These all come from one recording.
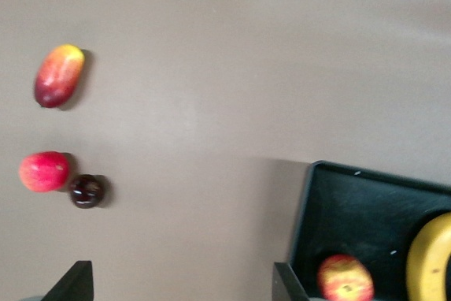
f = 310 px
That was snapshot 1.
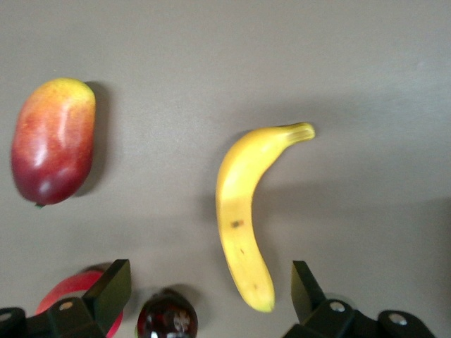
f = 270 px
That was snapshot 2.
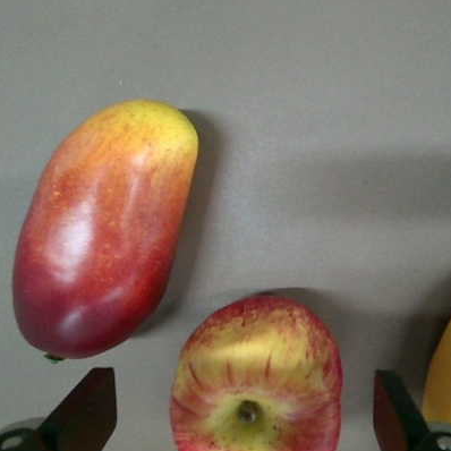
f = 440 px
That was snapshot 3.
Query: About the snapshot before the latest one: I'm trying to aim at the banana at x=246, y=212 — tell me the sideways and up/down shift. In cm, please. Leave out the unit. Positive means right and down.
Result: [2.7, -1.9]
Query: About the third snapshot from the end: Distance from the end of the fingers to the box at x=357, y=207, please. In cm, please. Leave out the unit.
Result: 39.3
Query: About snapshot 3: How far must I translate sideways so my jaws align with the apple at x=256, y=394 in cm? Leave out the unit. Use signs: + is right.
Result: 0.5
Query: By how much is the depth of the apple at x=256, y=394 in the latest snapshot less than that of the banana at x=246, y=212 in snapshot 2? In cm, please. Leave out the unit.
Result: 9.6
